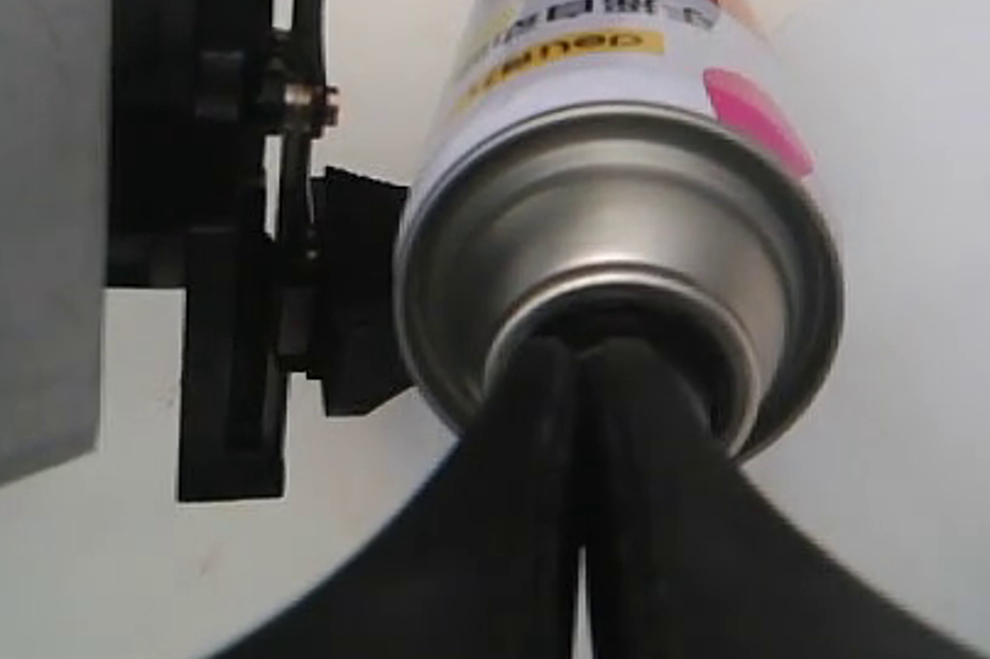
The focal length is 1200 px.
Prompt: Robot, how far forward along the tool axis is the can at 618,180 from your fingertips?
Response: 0.030 metres

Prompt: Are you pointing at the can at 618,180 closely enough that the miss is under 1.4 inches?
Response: yes

